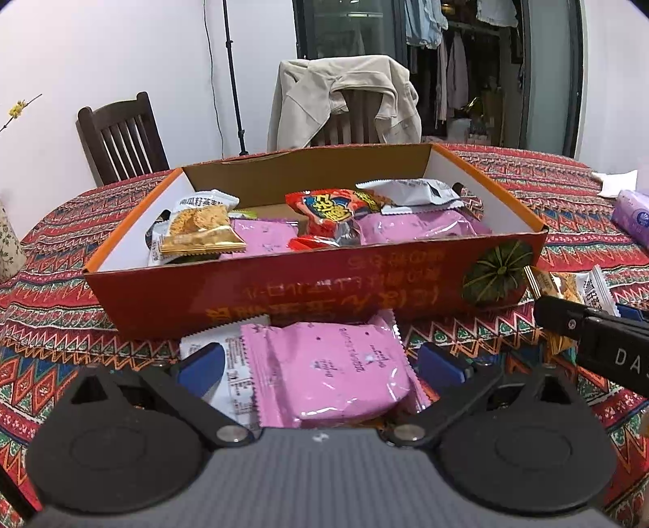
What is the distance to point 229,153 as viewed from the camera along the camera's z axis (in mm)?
1672

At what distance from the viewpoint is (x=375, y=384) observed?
0.14 m

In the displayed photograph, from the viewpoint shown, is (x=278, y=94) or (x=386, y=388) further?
(x=278, y=94)

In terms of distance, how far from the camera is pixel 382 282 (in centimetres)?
17.8

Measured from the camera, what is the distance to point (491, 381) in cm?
7.7

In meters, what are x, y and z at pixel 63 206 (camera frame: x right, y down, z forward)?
(-0.639, -0.159, 0.537)

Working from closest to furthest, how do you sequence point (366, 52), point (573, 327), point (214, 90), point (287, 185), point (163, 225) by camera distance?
point (573, 327) → point (163, 225) → point (287, 185) → point (214, 90) → point (366, 52)

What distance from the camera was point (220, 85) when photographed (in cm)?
140.8

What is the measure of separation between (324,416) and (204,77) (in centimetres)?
173.6

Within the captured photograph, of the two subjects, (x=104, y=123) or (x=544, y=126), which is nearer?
(x=104, y=123)

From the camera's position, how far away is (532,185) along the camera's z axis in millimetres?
412

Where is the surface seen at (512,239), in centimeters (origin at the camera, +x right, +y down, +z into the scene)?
(12.2, -2.0, 16.5)

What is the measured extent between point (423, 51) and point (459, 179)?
3045 millimetres

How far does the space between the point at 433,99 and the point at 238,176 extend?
3.13 metres

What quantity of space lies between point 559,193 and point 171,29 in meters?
1.59

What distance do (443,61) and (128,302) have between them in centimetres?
332.2

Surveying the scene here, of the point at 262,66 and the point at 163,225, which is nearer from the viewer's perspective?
the point at 163,225

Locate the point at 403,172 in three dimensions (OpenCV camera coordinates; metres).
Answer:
(0.104, -0.125, 0.365)

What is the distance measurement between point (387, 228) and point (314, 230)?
7.4 cm

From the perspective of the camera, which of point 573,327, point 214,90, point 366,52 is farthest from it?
point 366,52

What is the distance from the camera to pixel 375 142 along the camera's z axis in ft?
3.60

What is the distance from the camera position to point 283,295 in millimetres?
179

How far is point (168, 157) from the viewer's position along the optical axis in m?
1.13
